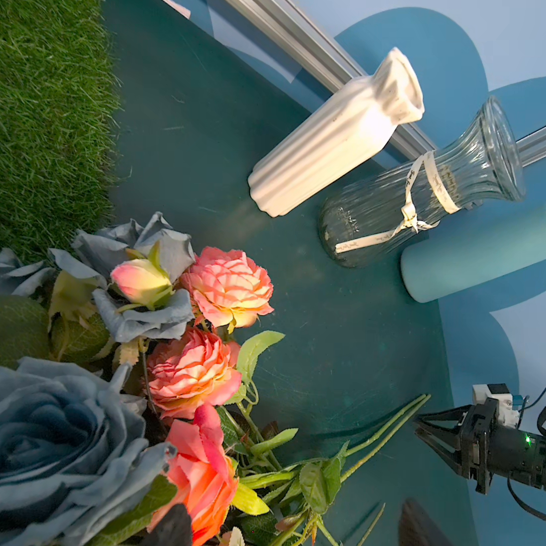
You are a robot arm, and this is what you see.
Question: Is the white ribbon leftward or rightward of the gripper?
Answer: right

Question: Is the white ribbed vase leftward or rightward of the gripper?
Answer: right

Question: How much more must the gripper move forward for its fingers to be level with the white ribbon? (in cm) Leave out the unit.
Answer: 31.4

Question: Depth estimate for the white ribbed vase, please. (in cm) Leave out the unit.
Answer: 27.5

